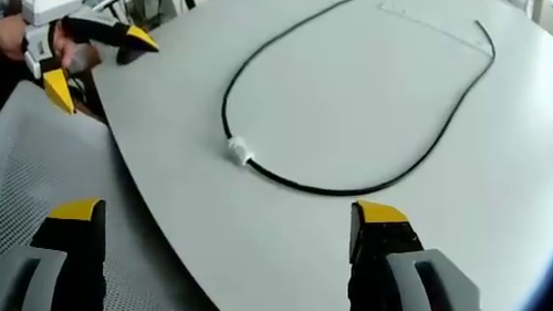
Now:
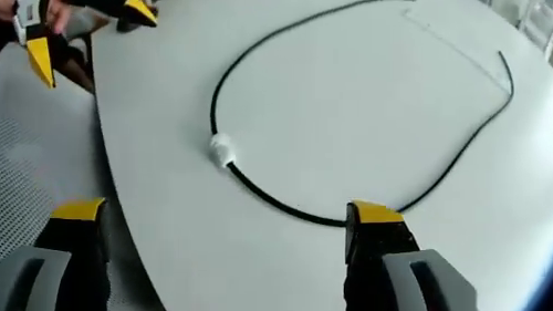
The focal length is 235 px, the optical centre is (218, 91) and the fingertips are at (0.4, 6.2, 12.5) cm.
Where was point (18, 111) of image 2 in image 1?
[39, 144]
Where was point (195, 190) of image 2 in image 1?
[221, 189]
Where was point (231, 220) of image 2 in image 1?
[259, 208]
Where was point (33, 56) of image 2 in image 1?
[51, 87]
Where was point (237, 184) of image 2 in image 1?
[257, 176]
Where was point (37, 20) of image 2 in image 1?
[48, 54]
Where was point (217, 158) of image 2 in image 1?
[236, 158]
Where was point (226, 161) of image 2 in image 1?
[245, 159]
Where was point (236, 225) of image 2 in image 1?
[263, 211]
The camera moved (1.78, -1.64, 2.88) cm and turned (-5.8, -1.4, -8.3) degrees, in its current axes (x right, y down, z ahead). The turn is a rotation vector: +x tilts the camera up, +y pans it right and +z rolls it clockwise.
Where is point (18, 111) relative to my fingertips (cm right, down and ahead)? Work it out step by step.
In image 1: (39, 144)
Lens distortion: too large to triangulate
Depth ~ 20.6 cm
Right of the camera ~ -24.3 cm
Down from the camera ~ 2.4 cm
From the fingertips = (right, down, depth) - fingertips = (-24.3, 2.4, 20.6) - (0.4, 6.2, 12.5) = (-24.7, -3.8, 8.1) cm
Between the fingers? no
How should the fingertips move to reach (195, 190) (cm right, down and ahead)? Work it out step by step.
In image 1: (221, 189)
Lens distortion: small
Without the rotation = (221, 189) rotated by (5.8, 1.4, 8.3) degrees = (215, 162)
Shift in y = 162 - 190 = -28 px
Pixels from centre = 162 - 91 = 71 px
Depth = (focal length * move down - pixels from centre * move ahead) / shift = (235 * (-1.64) - 71 * 2.88) / (-28) = (-385.4 - 204.48) / (-28) = -589.88 / (-28) = 21.1 cm
Right of the camera ~ -2.3 cm
Down from the camera ~ 9.5 cm
From the fingertips = (right, down, depth) - fingertips = (-2.3, 9.5, 21.1) - (0.4, 6.2, 12.5) = (-2.7, 3.3, 8.6) cm
Between the fingers? no
